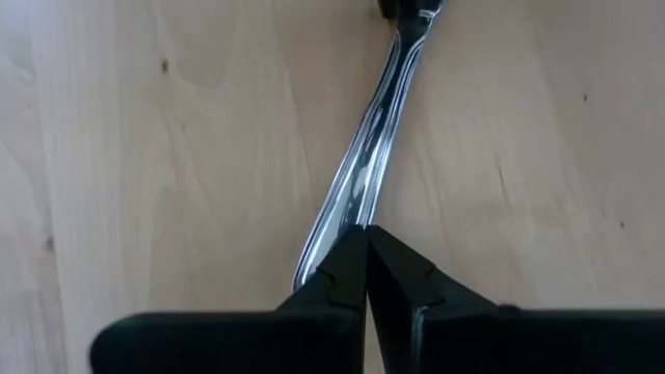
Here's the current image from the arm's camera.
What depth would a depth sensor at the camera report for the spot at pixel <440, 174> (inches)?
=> 4.6 inches
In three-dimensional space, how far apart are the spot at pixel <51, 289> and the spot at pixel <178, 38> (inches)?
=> 3.9 inches
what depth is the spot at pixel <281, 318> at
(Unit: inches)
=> 1.3 inches
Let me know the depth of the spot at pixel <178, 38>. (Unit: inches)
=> 4.9 inches
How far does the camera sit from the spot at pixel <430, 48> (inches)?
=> 4.8 inches
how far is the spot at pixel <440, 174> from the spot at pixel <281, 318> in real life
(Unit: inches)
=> 3.7 inches
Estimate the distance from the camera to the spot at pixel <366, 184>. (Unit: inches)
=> 4.5 inches
